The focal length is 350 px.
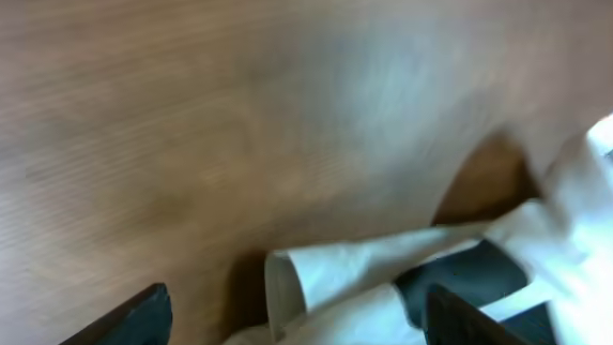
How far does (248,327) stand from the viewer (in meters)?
0.139

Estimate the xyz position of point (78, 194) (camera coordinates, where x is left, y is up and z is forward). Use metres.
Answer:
(0.074, -0.007, 0.110)

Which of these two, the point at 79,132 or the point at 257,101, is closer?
the point at 79,132

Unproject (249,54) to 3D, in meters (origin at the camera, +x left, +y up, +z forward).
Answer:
(0.021, 0.044, 0.130)

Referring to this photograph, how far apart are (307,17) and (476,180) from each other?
0.121m

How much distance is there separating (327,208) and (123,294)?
8.4cm

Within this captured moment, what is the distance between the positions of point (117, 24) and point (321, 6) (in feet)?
0.248

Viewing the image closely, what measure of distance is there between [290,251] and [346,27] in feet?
0.309

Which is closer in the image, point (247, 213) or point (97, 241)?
point (97, 241)

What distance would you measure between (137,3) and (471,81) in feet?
0.506

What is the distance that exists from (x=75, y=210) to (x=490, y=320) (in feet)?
0.397

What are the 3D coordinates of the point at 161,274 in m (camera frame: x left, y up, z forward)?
(0.052, -0.037, 0.123)

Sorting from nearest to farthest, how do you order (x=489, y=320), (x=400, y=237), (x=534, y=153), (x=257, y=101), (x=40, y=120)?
(x=489, y=320) < (x=40, y=120) < (x=257, y=101) < (x=400, y=237) < (x=534, y=153)

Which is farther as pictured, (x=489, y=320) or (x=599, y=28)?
(x=599, y=28)

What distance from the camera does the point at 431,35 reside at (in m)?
0.165

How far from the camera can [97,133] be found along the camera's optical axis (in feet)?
0.365

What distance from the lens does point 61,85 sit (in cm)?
10.6

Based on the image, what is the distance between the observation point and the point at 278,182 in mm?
139

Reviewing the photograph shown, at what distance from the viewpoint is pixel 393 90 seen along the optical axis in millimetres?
158

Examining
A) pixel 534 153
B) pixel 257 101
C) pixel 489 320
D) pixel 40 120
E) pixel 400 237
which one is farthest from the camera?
pixel 534 153

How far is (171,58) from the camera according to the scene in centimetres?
11.9

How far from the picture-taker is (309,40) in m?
0.139

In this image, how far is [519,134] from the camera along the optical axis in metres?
0.198
